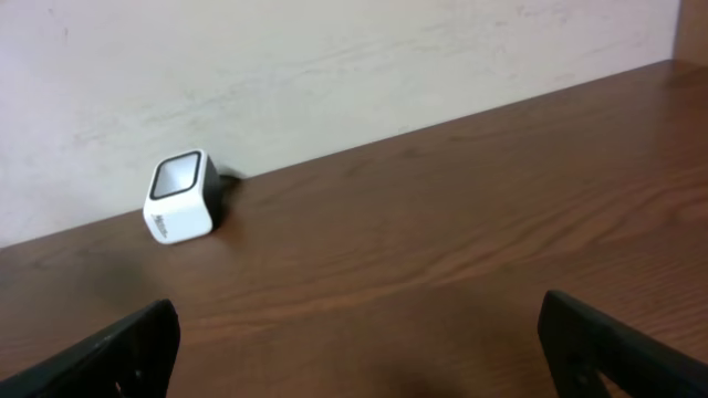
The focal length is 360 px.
What distance is point <84, 108> from the camera at? Answer in cm. Answer in a sentence. The distance from the camera to point <84, 108> is 54.9 cm.
How far does point <86, 264> lie from the point of view of this shot? Answer in cm. Answer in a sentence. Point <86, 264> sits 51.4 cm from the camera.
Estimate depth: point <615, 97>. Answer in cm. Answer in a sentence. Seen from the camera, point <615, 97> lies at a depth of 50.4 cm.
what is distance of point <49, 324> to the camera
Answer in cm. Answer in a sentence. Point <49, 324> appears at a camera distance of 41.7 cm.
Which has more distance from the camera: point <193, 178> or point <603, 179>? Answer in a sentence. In terms of distance to the camera, between point <603, 179> and point <193, 178> the larger belongs to point <193, 178>.
Depth reading at point <293, 376>? Answer in cm. Answer in a sentence. From the lens, point <293, 376> is about 27.2 cm away.
Checking: how far is point <603, 179> from point <84, 108>? Answer in cm. Answer in a sentence. The 3D distance between point <603, 179> and point <84, 108> comes to 70.4 cm.
Distance of point <49, 324> relative to point <293, 376>? Answer in cm. Answer in a sentence. A straight line from point <293, 376> to point <49, 324> would be 34.3 cm long.
